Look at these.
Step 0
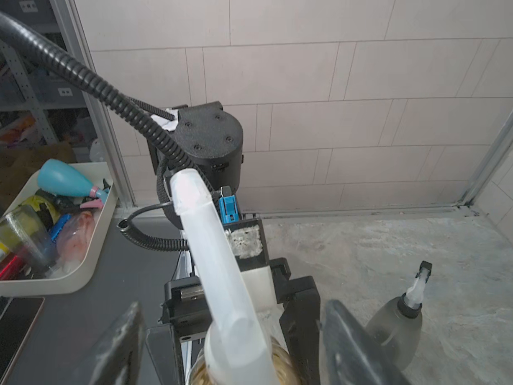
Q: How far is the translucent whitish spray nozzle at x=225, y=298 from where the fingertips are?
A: 0.2 inches from the fingertips.
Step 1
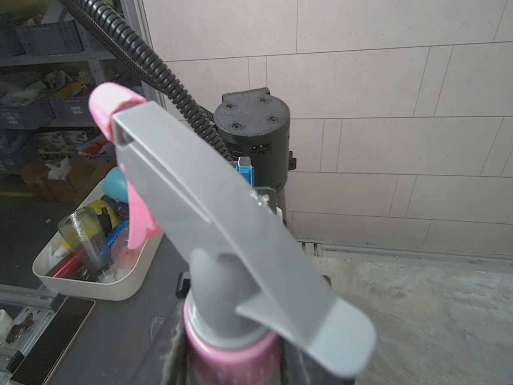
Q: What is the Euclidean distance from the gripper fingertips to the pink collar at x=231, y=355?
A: Roughly 0.8 inches.
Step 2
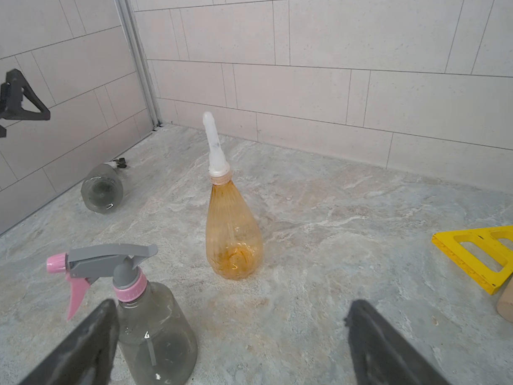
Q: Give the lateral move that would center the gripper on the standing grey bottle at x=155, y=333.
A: My estimate is 3.3 inches to the left.
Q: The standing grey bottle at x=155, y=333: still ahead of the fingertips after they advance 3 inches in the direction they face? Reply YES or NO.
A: YES
